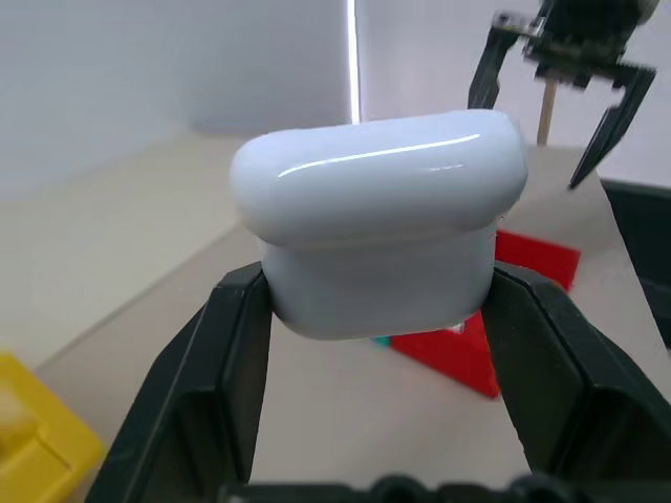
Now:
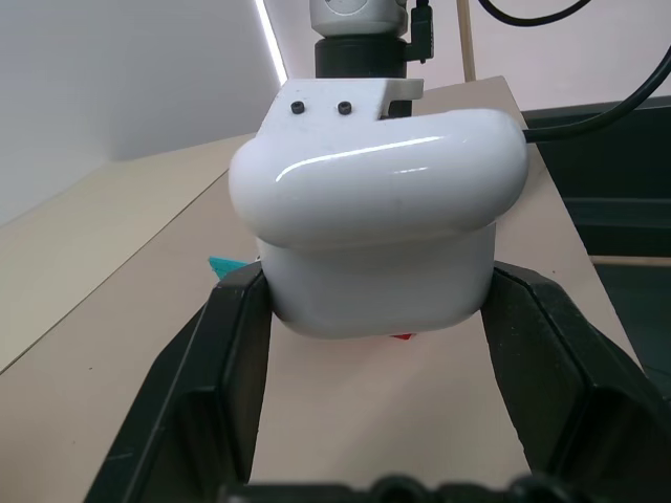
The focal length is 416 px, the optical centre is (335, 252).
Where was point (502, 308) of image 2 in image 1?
on the gripper
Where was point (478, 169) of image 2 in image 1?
moved
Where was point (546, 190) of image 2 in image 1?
[632, 287]
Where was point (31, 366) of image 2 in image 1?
[124, 329]
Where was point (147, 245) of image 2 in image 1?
[229, 234]
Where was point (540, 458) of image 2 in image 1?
on the gripper
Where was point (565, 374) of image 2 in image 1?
on the gripper
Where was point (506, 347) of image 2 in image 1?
on the gripper
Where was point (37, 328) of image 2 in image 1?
[126, 291]
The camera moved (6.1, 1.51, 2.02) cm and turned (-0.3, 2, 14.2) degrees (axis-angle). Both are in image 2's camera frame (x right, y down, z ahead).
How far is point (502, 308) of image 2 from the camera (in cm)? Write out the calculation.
In image 1: it moves with the camera, so can't triangulate
Estimated depth ≈ 8.5 cm
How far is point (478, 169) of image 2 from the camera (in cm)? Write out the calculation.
In image 1: it moved, so can't triangulate
Estimated depth ≈ 6.6 cm
